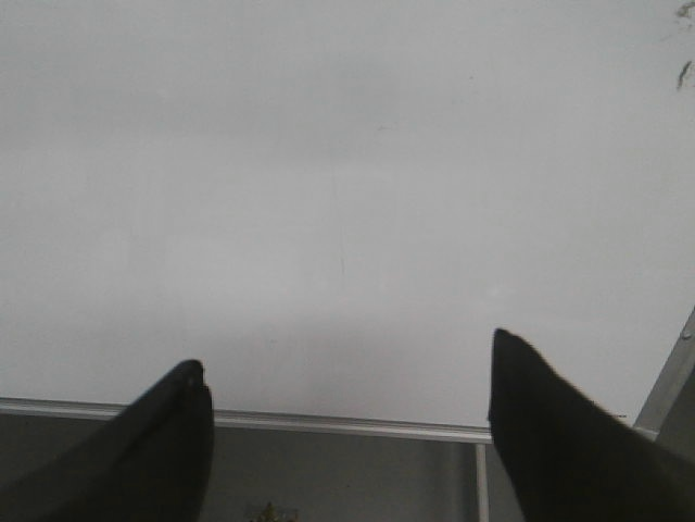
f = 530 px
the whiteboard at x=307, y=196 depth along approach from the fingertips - 0.210m
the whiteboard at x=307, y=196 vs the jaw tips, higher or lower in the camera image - Higher
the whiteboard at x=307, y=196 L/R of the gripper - Left
